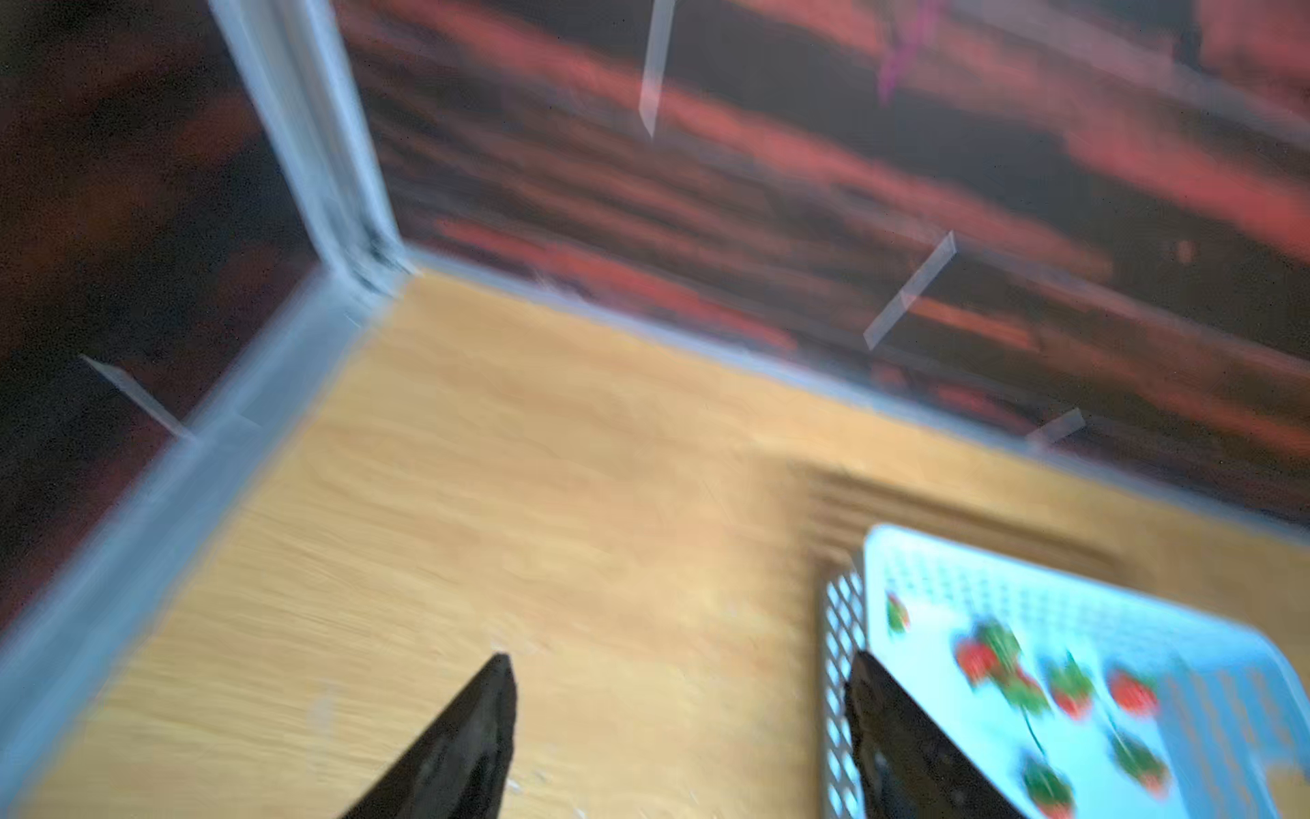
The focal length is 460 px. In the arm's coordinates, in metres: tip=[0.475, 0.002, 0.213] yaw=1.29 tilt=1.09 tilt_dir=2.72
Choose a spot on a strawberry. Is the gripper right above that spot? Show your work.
Strawberry: pixel (1130, 689)
Going straight down, the gripper lands at: (571, 722)
Gap right in the image ≈ 0.408 m
Gap up in the image ≈ 0.021 m
Image right, in the arm's axes = (cos(yaw), sin(yaw)) = (cos(1.29), sin(1.29)) = (0.277, 0.961)
Image up, in the arm's axes = (-sin(yaw), cos(yaw)) = (-0.961, 0.277)
Move = gap right × image right + gap up × image up = 0.408 × (0.277, 0.961) + 0.021 × (-0.961, 0.277) = (0.093, 0.398) m
Goal = tip + move = (0.475, 0.002) + (0.093, 0.398) = (0.568, 0.400) m
Distance to move = √(0.093² + 0.398²) = 0.409 m
Lined up (within 0.02 m)? 0.409 ≥ 0.02, so no
